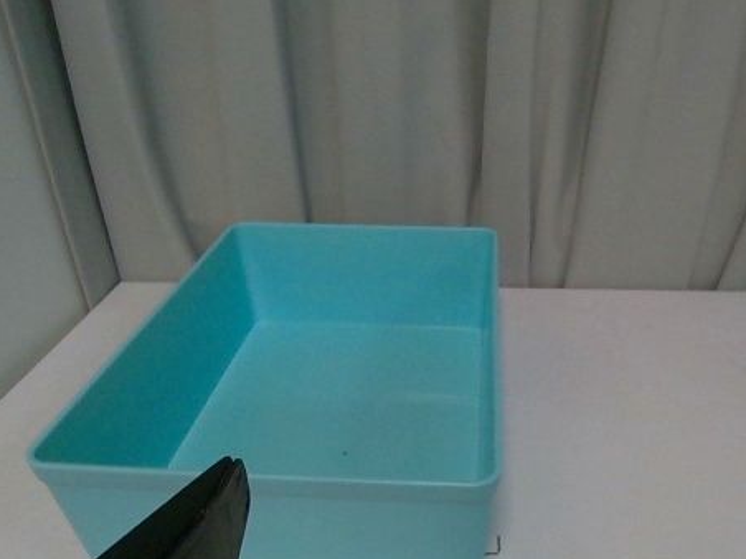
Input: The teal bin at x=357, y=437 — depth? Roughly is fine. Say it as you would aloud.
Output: forty-eight centimetres
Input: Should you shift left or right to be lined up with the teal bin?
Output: left
